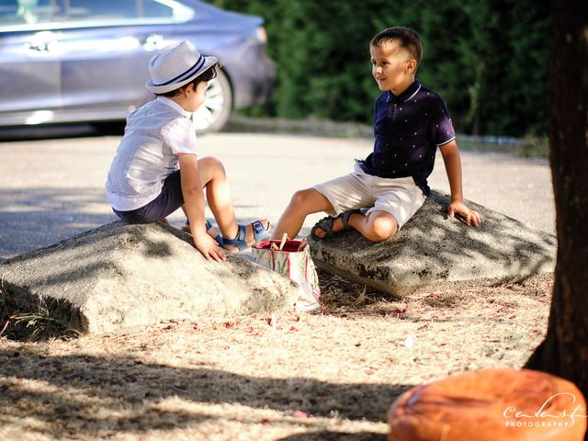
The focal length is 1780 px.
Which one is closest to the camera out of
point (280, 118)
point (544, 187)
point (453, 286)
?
point (453, 286)

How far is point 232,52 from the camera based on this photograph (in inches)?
831

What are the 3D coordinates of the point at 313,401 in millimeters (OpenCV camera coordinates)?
(66, 608, 5967)

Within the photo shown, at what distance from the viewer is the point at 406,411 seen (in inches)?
190

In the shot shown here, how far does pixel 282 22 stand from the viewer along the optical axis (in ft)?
89.8

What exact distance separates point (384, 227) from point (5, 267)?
6.30 feet

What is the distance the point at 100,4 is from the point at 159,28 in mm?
727

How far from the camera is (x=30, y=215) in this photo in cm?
1284

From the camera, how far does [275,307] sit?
8.11 metres

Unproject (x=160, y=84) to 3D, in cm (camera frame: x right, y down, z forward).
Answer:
(-64, -65, 848)

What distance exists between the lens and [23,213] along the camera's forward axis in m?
13.0

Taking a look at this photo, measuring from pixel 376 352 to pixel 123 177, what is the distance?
2014 mm

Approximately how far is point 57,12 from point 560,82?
50.2 ft

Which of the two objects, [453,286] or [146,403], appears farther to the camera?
[453,286]

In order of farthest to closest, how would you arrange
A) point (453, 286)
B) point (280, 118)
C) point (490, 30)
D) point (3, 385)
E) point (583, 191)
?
point (280, 118), point (490, 30), point (453, 286), point (3, 385), point (583, 191)

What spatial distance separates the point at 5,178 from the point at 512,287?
8.02 meters

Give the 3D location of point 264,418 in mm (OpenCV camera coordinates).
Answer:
(-96, 635, 5715)

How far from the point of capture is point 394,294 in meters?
8.77

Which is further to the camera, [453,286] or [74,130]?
[74,130]

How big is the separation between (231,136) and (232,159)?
4.08m

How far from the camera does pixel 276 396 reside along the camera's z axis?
6070mm

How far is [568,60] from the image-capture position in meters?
5.08

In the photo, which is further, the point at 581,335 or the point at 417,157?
the point at 417,157
